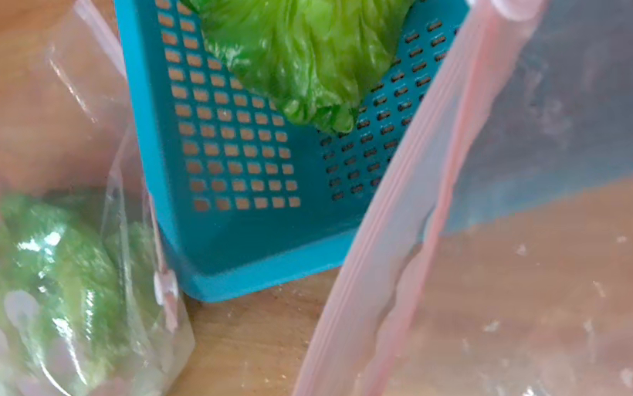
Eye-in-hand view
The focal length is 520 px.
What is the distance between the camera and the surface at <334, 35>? 10.7 in.
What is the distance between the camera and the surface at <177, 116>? 12.5 in.
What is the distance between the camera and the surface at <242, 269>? 10.2 in.
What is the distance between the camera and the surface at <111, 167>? 13.9 in.
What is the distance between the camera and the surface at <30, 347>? 14.7 in.
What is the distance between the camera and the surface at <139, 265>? 14.1 in.
